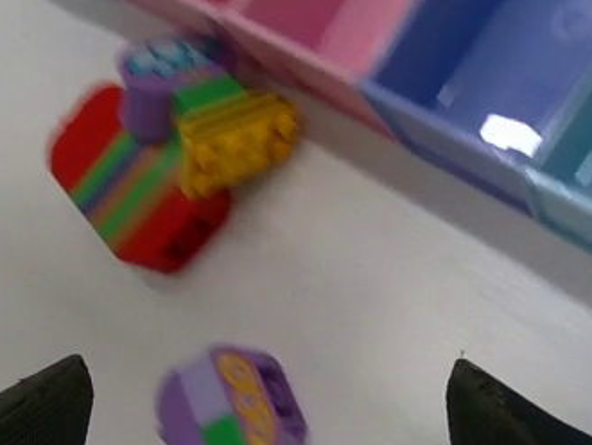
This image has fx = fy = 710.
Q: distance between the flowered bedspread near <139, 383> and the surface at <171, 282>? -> no flowered bedspread in view
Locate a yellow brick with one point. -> <239, 142>
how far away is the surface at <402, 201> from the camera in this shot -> 34.3 centimeters
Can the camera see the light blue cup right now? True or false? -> false
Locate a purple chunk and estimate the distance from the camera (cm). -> <234, 422>, 31.5 centimeters
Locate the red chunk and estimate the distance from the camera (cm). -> <126, 187>, 37.4 centimeters
